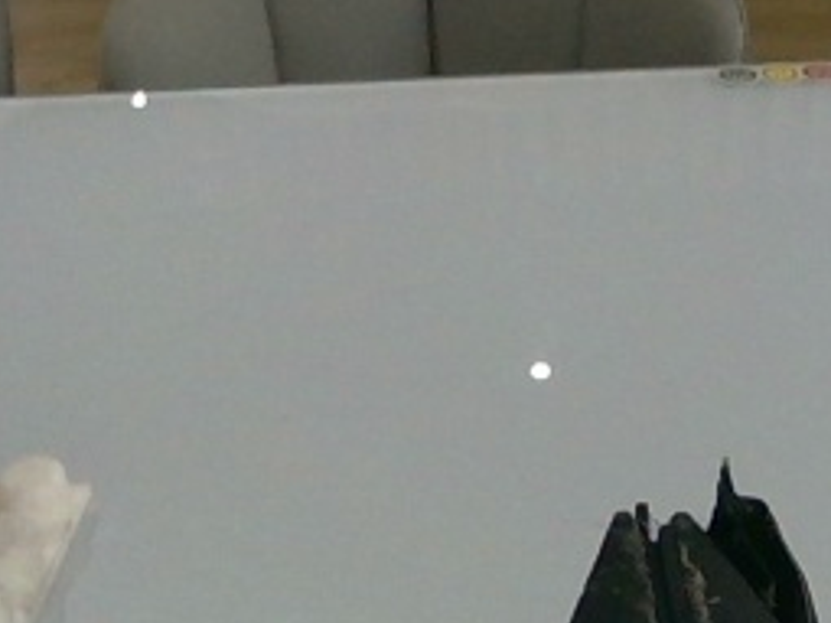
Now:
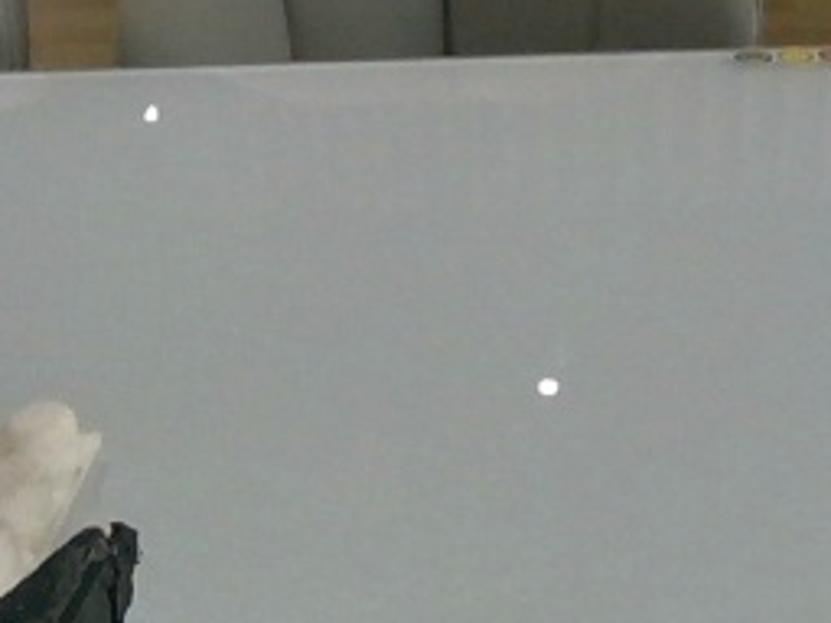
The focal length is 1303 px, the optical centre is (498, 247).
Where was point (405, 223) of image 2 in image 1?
[391, 254]
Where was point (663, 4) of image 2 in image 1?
[647, 18]
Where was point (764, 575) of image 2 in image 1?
hidden
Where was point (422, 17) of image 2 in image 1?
[406, 30]
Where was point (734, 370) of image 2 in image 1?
[718, 408]
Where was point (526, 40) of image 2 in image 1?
[511, 52]
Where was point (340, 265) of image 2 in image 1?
[326, 300]
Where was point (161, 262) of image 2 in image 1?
[148, 298]
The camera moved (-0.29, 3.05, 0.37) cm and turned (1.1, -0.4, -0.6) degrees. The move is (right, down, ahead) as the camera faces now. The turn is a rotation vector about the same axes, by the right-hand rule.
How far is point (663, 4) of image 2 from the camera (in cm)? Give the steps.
Match in image 1: (647, 18)
Lens distortion: small
Corrected for the turn = (647, 18) rotated by (-1.1, 0.4, 0.6) degrees = (658, 45)
Shift in y = 45 - 4 = 41 px
Pixels from centre = 45 - 247 = -202 px
Depth = (focal length * move down - pixels from centre * move ahead) / shift = (1303 * 3.05 - (-202) * 0.37) / 41 = (3974.15 - (-74.74)) / 41 = 4048.89 / 41 = 98.8 cm
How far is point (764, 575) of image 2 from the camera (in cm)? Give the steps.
Match in image 1: hidden, so can't triangulate
Estimated depth ≈ 46.6 cm
